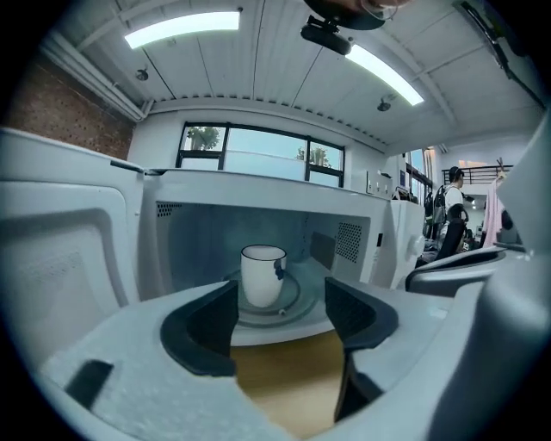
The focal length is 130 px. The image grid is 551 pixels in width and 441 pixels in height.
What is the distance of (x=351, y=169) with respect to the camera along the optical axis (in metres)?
2.363

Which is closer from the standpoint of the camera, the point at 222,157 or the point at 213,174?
the point at 213,174

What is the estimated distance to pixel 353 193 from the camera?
0.156 m

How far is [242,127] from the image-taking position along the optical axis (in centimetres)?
217.8

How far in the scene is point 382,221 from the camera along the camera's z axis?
0.577 feet

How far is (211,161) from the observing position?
2156mm

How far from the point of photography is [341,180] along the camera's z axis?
2624 millimetres

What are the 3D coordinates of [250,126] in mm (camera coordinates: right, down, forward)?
(-530, -1841, 2204)

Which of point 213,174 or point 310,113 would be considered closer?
point 213,174

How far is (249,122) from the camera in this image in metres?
2.138

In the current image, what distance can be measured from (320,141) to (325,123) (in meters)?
0.425

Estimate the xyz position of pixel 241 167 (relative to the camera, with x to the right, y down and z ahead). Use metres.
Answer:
(-0.661, -0.972, 2.272)

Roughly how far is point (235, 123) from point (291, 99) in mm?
1148

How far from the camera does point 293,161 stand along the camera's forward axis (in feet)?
7.991

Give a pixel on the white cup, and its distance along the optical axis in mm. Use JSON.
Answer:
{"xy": [263, 276], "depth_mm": 184}

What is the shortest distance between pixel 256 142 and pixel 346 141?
75.68 inches

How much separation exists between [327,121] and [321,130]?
0.694 feet

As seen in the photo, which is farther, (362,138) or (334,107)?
(362,138)

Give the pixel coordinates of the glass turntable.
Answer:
(298,302)
